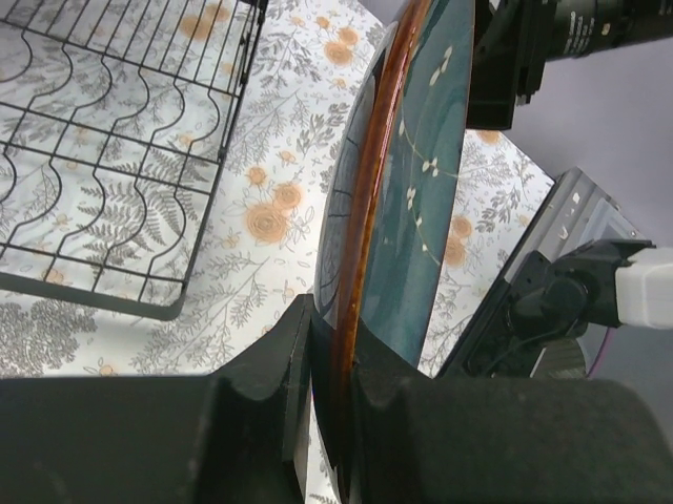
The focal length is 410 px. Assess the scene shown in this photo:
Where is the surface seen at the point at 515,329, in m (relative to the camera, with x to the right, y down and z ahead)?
(0.210, 0.082, 0.459)

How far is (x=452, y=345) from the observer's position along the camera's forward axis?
0.44 meters

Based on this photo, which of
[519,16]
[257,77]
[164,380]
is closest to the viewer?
[164,380]

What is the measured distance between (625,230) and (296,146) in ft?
1.66

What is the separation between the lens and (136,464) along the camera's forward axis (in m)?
0.03

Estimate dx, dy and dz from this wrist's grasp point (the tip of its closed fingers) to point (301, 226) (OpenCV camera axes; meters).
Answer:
(-0.027, -0.049, 0.287)

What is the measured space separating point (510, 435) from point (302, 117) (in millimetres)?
496

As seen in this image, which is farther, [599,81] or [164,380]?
[599,81]

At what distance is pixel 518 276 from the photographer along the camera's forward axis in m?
0.50

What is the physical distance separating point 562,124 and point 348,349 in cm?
64.1

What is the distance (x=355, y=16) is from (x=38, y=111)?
0.43 meters

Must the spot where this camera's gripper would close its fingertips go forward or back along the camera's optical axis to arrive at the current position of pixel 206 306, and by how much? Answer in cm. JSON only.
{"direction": "forward", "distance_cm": 22.5}

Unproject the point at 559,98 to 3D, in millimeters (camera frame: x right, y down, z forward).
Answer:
(325, -221, 571)

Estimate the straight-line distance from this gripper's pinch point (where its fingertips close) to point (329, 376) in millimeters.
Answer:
55

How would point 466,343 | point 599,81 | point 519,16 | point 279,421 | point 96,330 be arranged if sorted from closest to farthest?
point 279,421 < point 519,16 < point 96,330 < point 466,343 < point 599,81

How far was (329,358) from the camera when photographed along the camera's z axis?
0.10 m

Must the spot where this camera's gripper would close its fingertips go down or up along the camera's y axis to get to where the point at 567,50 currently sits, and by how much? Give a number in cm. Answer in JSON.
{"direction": "up", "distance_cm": 16.7}

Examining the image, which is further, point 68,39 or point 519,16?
point 68,39

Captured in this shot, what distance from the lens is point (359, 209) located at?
92mm

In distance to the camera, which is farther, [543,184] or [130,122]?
[543,184]

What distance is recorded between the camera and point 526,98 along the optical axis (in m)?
0.32

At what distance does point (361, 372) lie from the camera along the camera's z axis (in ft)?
0.26

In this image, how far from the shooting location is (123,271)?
36.0cm

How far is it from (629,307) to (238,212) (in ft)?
1.19

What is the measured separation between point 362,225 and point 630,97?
60.6 centimetres

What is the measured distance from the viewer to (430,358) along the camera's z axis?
0.43m

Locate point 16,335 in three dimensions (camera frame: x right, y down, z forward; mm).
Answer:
(-244, 62, 319)
